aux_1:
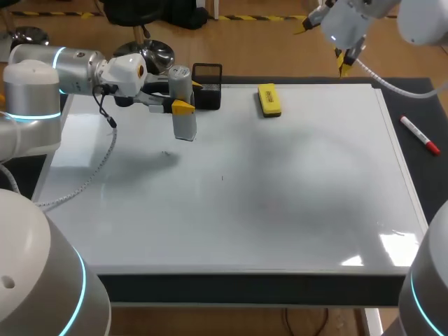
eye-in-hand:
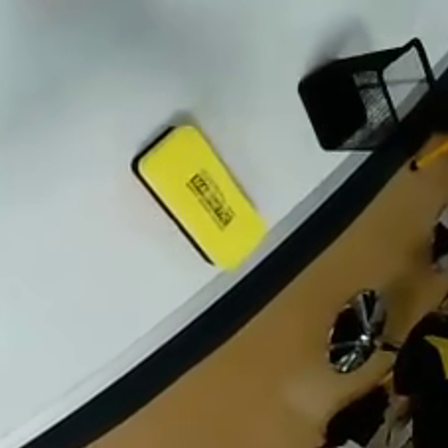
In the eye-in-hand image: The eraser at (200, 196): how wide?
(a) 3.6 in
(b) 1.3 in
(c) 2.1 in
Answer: c
